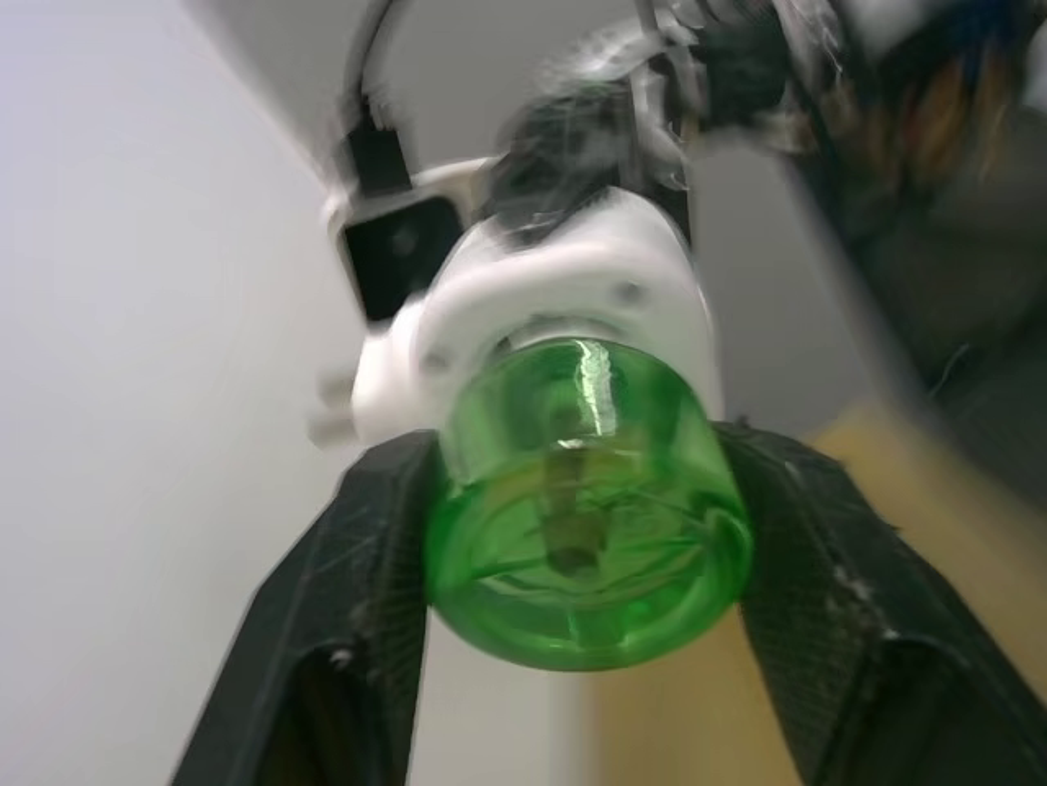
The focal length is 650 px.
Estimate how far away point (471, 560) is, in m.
0.082
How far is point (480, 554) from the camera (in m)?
0.081
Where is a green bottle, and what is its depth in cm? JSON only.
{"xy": [591, 541], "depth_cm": 8.1}
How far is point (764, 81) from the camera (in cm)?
28.1
